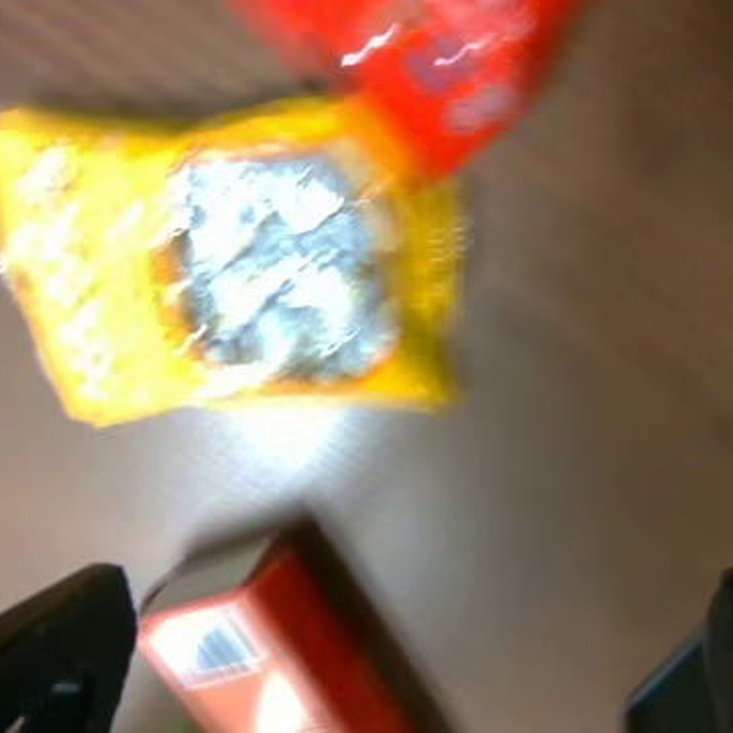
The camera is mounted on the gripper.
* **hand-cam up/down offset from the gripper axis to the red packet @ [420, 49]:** Up 0.07 metres
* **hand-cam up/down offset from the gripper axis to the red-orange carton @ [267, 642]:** Down 0.14 metres
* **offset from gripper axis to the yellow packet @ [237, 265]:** Left 0.06 metres, up 0.01 metres
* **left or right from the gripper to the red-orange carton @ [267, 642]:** Left
